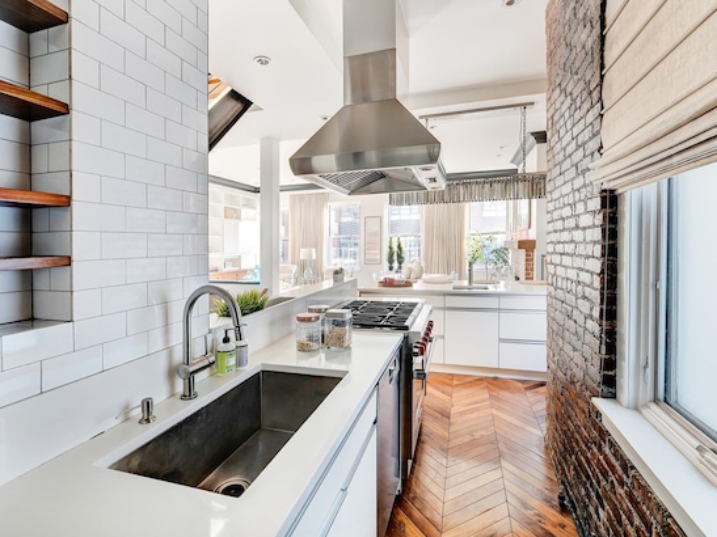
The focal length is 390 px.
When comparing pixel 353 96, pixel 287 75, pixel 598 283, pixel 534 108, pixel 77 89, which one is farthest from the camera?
pixel 534 108

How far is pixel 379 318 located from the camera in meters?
2.53

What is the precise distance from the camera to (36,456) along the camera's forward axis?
2.84 feet

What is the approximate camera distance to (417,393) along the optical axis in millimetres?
2328

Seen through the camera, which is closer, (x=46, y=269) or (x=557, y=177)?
(x=46, y=269)

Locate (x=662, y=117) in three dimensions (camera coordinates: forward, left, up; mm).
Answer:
(1068, -815, 406)

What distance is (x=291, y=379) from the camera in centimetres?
157

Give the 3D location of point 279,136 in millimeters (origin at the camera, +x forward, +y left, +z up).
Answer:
(4276, 877, 1458)

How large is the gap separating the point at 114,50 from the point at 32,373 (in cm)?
88

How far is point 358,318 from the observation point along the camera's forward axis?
252cm

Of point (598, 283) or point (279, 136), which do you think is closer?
point (598, 283)

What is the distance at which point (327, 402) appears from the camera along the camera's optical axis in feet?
4.10

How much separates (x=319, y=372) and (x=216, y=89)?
2.92 meters

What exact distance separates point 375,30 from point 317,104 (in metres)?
1.22

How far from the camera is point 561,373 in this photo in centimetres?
214

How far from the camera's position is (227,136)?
14.0ft

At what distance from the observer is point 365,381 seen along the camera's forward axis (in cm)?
143

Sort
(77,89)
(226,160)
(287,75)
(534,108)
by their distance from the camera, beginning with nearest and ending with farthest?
(77,89), (287,75), (534,108), (226,160)

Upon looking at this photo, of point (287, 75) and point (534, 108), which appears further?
point (534, 108)

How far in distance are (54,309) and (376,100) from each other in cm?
190

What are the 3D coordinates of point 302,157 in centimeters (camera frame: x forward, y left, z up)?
(212, 31, 61)

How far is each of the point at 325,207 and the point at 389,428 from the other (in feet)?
24.3

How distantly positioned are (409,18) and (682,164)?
2.05 metres
